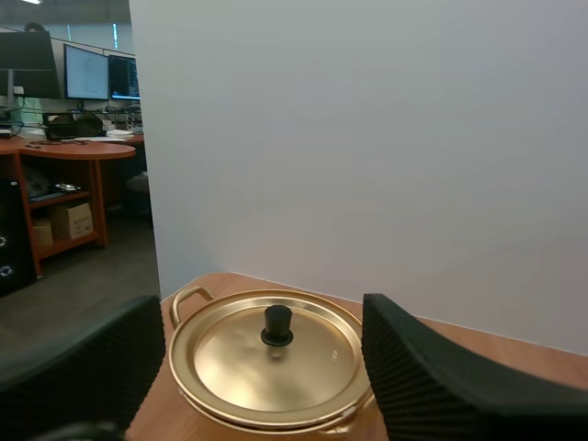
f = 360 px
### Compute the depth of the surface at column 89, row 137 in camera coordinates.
Roughly 95.9 inches.

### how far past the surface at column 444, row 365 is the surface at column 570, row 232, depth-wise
Roughly 12.9 inches.

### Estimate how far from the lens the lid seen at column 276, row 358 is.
Roughly 10.7 inches.

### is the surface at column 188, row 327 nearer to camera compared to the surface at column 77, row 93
Yes.

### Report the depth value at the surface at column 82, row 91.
Roughly 108.6 inches.

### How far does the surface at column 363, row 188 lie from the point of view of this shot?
Roughly 18.3 inches.

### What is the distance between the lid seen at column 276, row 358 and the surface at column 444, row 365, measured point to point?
Roughly 8.7 inches.

